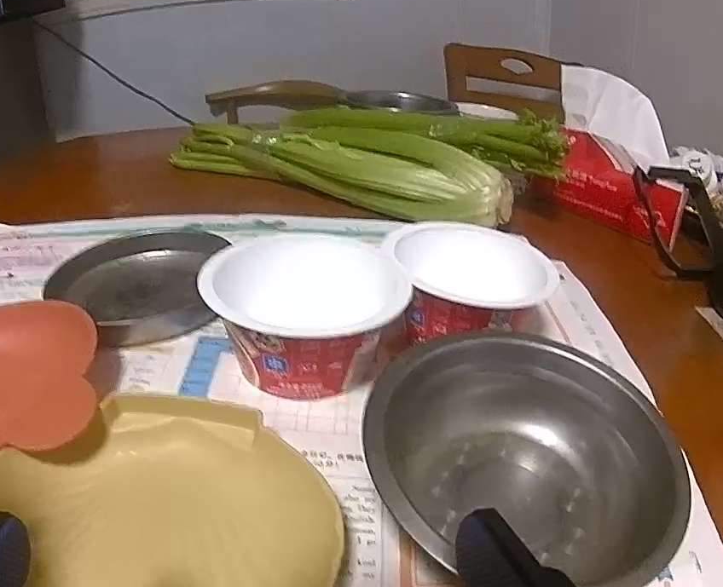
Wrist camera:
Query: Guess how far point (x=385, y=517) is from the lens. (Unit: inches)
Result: 8.1in.
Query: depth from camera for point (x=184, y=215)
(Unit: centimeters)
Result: 47.2cm.
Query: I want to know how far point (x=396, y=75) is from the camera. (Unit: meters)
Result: 1.462m.
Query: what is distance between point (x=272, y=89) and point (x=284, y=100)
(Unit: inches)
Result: 2.0in.
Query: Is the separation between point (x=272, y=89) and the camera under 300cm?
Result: Yes.
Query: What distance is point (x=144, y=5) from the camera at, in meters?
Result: 1.245m.
